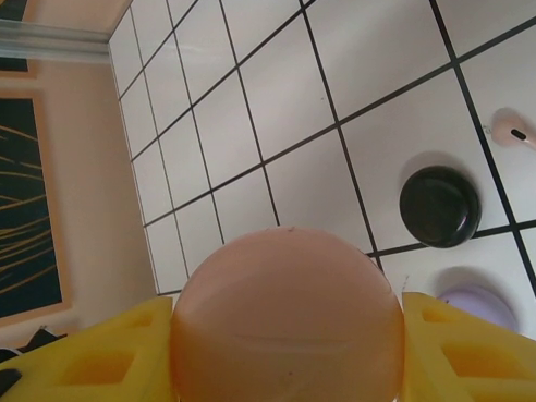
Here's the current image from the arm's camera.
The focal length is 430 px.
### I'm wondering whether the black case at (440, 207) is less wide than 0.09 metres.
yes

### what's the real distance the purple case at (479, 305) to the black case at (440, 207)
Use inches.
2.3 inches

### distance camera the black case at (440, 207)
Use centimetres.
25.1 centimetres

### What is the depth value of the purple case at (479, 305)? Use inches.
9.3 inches

